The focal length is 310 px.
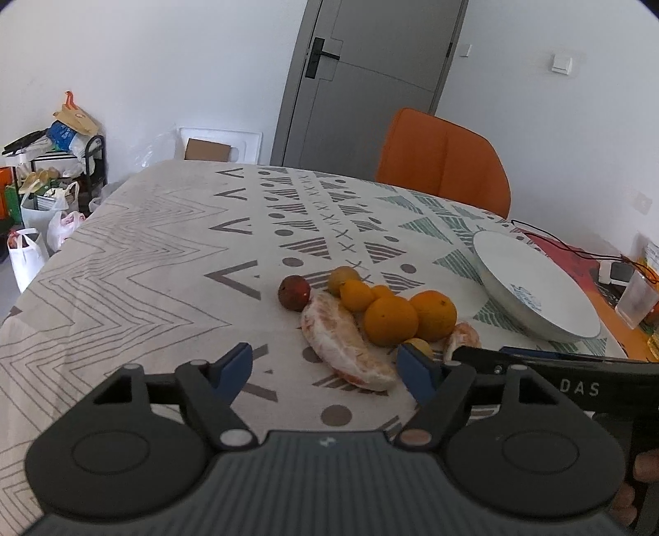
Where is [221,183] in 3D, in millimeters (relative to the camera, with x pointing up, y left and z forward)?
(124, 141, 382)

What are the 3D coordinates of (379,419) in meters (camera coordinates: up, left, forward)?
(-0.086, -0.032, 0.168)

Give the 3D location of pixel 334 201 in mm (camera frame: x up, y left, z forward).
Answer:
(102, -10, 412)

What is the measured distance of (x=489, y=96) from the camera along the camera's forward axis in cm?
114.6

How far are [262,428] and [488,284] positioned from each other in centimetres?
26.2

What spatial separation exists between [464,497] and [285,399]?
0.457ft

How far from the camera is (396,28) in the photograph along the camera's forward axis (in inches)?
49.04

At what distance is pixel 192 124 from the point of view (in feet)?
4.56

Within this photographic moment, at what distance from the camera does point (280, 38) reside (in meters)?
1.21

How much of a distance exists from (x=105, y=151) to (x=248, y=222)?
1683mm

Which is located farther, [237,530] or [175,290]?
[175,290]

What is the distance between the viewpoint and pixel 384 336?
205 millimetres

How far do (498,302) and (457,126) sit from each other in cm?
75.9

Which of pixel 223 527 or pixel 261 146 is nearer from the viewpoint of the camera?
pixel 223 527

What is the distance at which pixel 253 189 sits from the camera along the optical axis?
1.258 feet

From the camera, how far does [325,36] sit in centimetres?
123.1

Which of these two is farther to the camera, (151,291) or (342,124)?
(342,124)

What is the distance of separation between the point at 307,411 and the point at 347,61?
1.70 metres

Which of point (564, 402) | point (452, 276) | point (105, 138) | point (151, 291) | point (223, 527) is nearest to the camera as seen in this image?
point (223, 527)

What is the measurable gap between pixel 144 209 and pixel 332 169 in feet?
5.07

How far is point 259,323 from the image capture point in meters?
0.21

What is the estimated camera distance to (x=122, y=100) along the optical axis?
1.18 metres

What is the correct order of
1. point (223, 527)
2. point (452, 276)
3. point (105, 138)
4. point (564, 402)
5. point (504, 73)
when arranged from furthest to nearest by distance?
point (105, 138) > point (504, 73) > point (452, 276) > point (564, 402) > point (223, 527)
